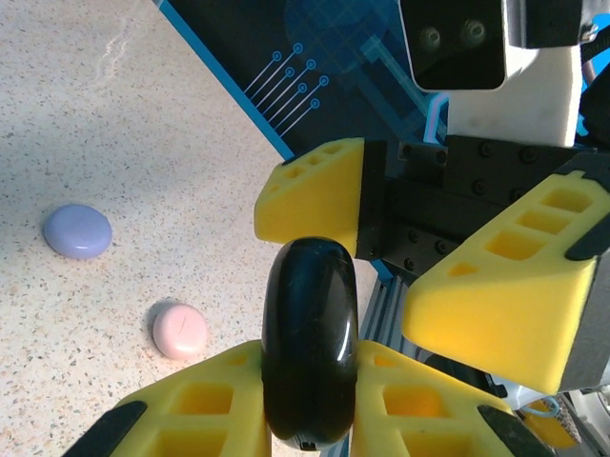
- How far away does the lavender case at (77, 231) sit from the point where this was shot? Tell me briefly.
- 30cm or so.
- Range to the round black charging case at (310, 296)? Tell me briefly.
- 7cm, roughly.
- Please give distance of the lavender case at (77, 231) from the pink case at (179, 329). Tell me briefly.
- Roughly 11cm.
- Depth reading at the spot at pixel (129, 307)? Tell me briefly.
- Maybe 31cm.
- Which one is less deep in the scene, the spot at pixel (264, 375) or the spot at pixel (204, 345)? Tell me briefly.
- Closer: the spot at pixel (264, 375)
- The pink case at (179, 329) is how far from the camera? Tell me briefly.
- About 31cm.
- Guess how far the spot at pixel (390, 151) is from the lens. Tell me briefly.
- About 67cm.
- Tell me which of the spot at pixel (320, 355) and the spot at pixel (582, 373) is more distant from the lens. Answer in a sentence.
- The spot at pixel (582, 373) is the more distant one.
